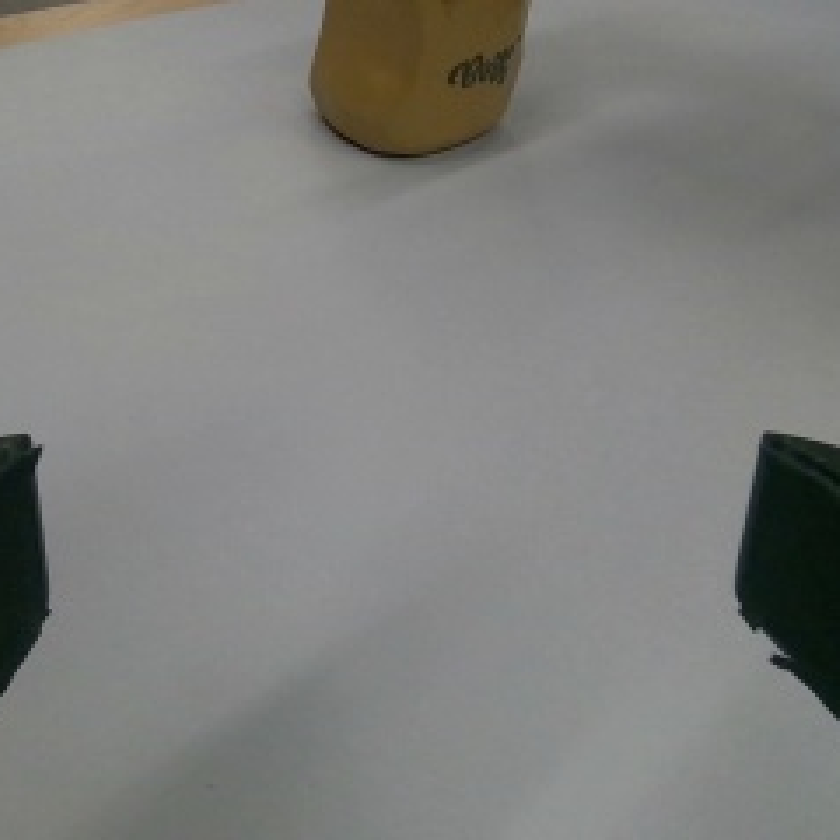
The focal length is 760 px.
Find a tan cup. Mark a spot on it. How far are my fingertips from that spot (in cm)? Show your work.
Where the fingertips would meet: at (377, 470), depth ~ 11.4 cm
Tan cup: at (418, 71), depth ~ 27.6 cm
Forward = object depth - fingertip depth = 27.6 - 11.4 = 16.2 cm
Right of the fingertips ~ 2.9 cm
Down from the fingertips ~ -13.5 cm
Straight-line distance = sqrt(forward**2 + right**2 + down**2) = sqrt(16.2**2 + 2.9**2 + (-13.5)**2) = 21.3 cm
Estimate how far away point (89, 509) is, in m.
0.176
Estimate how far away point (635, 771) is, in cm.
14.2
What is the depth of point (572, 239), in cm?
26.9
